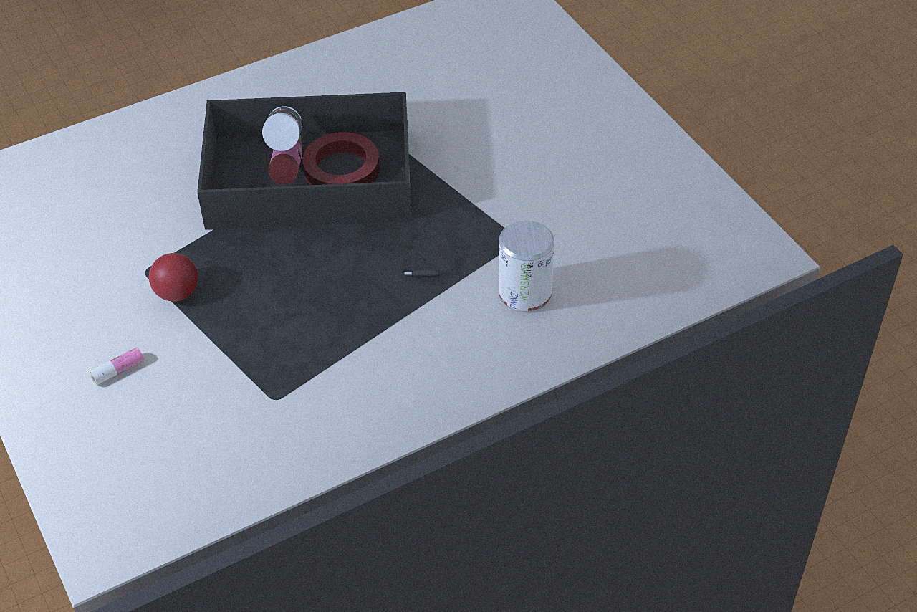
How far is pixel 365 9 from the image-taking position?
3.721 metres

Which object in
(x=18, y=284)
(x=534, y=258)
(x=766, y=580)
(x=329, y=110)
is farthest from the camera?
(x=766, y=580)

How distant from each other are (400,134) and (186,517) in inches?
28.96

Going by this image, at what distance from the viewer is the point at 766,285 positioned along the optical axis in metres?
2.003

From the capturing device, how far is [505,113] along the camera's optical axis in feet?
7.388

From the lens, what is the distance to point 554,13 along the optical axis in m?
2.419

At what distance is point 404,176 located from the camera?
215.4 centimetres

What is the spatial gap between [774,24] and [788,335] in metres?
1.990

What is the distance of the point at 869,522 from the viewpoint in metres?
2.664

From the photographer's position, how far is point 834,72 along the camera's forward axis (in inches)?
138.89

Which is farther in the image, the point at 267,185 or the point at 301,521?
the point at 267,185

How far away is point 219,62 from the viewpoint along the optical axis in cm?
358.6

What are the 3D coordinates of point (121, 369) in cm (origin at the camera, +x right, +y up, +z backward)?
(-44.6, -8.4, -190.3)

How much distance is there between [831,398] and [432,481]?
682 millimetres

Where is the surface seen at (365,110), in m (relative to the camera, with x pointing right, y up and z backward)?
(-0.142, 0.297, -2.190)

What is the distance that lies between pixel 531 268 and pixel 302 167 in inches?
17.83

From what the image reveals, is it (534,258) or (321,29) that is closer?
(534,258)
